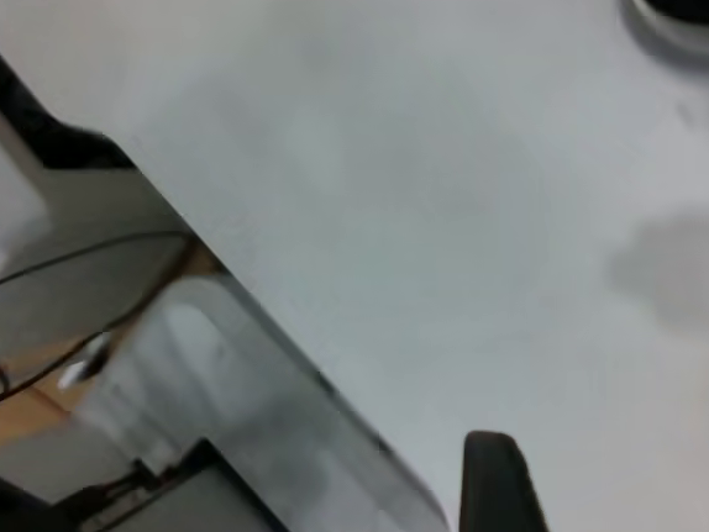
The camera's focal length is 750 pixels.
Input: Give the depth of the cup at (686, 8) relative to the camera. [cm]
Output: It's roughly 36.0 cm from the lens.
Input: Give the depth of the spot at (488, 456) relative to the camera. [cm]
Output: It's roughly 11.4 cm from the lens.
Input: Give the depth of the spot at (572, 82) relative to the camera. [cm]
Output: It's roughly 38.5 cm from the lens.
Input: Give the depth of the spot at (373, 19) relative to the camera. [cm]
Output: It's roughly 42.1 cm from the lens.
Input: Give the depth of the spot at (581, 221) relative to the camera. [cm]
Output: It's roughly 39.4 cm from the lens.
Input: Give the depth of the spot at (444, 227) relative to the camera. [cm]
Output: It's roughly 42.2 cm from the lens.
